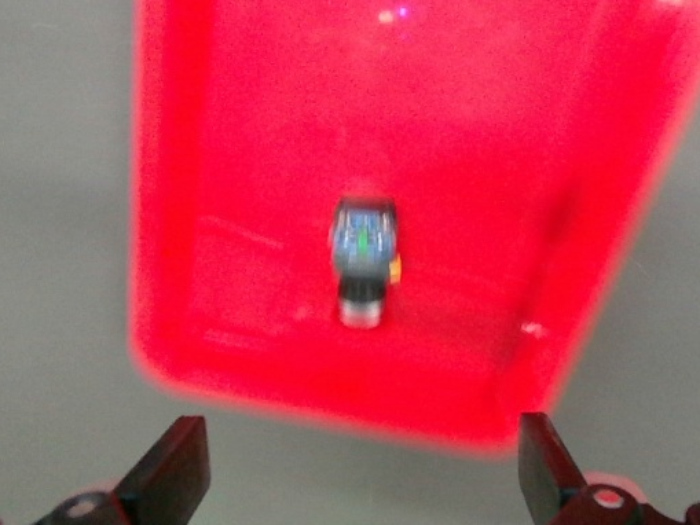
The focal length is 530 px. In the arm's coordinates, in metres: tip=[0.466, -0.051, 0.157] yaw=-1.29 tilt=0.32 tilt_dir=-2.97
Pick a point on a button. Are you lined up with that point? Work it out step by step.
Button: pixel (363, 257)
Spot straight below the gripper: (387, 264)
Gap right in the picture ≈ -0.012 m
Gap up in the picture ≈ 0.005 m
Picture right, in the arm's axes = (cos(yaw), sin(yaw)) = (cos(-1.29), sin(-1.29)) = (0.277, -0.961)
Picture up, in the arm's axes = (-sin(yaw), cos(yaw)) = (0.961, 0.277)
Move = gap right * picture right + gap up * picture up = -0.012 * (0.277, -0.961) + 0.005 * (0.961, 0.277) = (0.001, 0.013) m
Goal = tip + move = (0.466, -0.051) + (0.001, 0.013) = (0.467, -0.038) m
Distance to move = sqrt(0.001^2 + 0.013^2) = 0.013 m
Lined up (within 0.02 m)? 0.013 < 0.02, so yes
